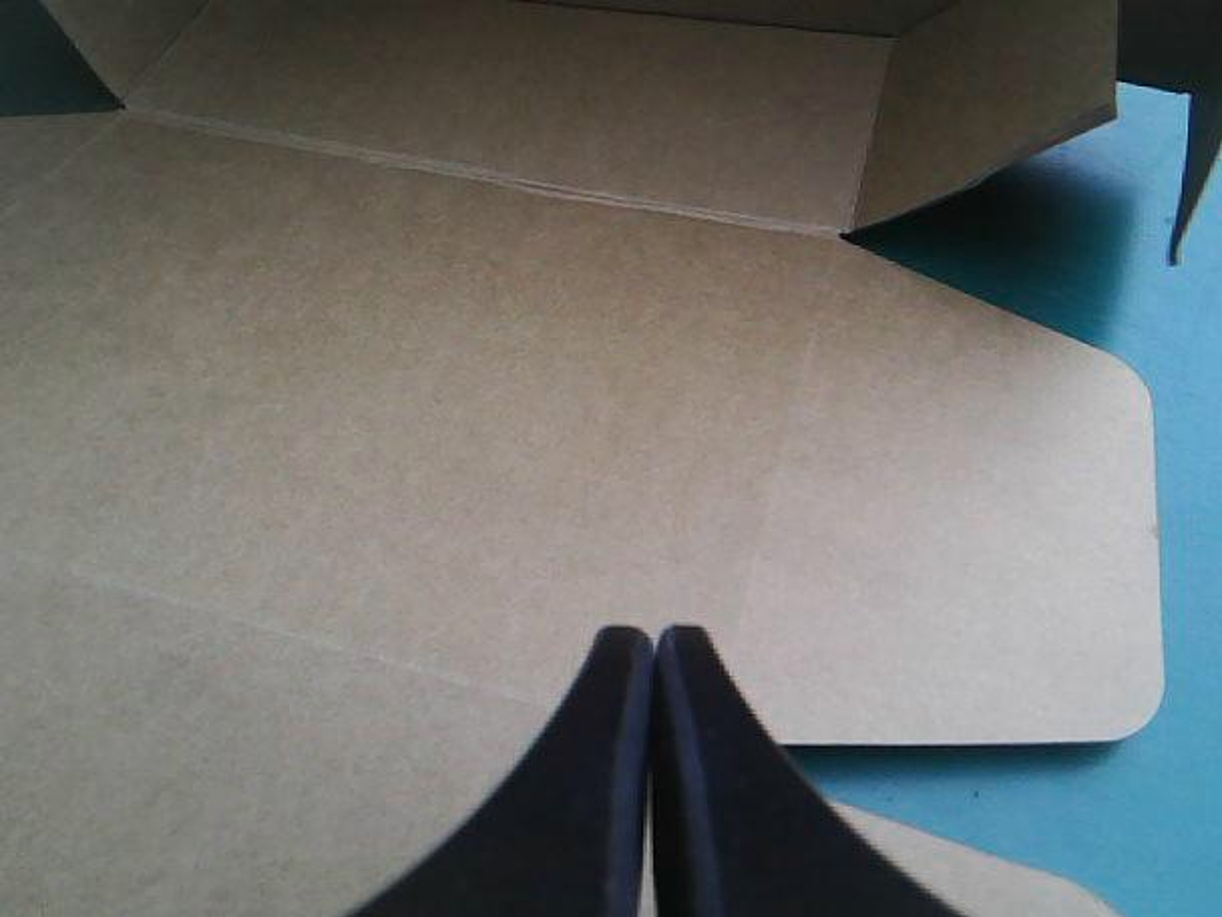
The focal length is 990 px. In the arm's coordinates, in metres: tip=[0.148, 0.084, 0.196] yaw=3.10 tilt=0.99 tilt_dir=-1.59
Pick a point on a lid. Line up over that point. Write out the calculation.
Lid: at (501, 405)
Where the gripper would land: (652, 900)
Gap right in the picture ≈ -0.046 m
Gap up in the picture ≈ 0.132 m
Picture right, in the arm's axes = (cos(yaw), sin(yaw)) = (cos(3.10), sin(3.10)) = (-0.999, 0.042)
Picture up, in the arm's axes = (-sin(yaw), cos(yaw)) = (-0.042, -0.999)
Move = gap right × picture right + gap up × picture up = -0.046 × (-0.999, 0.042) + 0.132 × (-0.042, -0.999) = (0.040, -0.134) m
New position = tip + move = (0.148, 0.084) + (0.040, -0.134) = (0.188, -0.050) m
Distance to move = √(0.040² + (-0.134)²) = 0.140 m
Lined up to begin with (within 0.02 m)? 0.140 ≥ 0.02, so no
